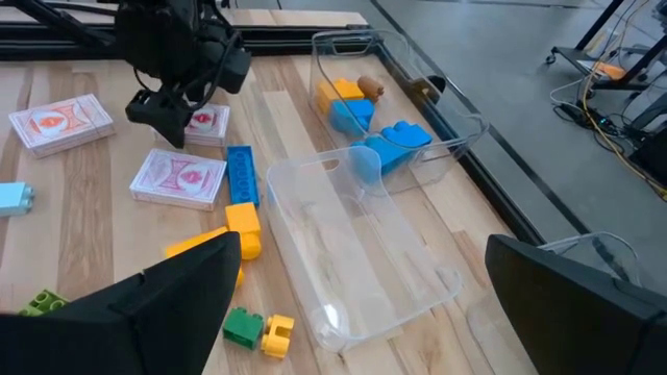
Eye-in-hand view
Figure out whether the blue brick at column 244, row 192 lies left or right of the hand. left
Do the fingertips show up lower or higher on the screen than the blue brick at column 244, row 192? lower
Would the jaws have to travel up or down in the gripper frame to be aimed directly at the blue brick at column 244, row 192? down
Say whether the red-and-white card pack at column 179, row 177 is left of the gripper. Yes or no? yes
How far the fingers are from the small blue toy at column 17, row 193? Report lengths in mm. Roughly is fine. 413mm
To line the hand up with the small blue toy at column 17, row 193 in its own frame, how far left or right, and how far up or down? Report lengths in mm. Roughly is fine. 337mm left; 71mm down
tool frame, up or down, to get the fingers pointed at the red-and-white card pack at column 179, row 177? down
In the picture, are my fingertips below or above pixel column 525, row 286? above
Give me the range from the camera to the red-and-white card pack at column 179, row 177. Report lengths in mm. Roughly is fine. 401mm
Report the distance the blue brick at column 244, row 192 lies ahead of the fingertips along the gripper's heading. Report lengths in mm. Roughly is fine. 290mm
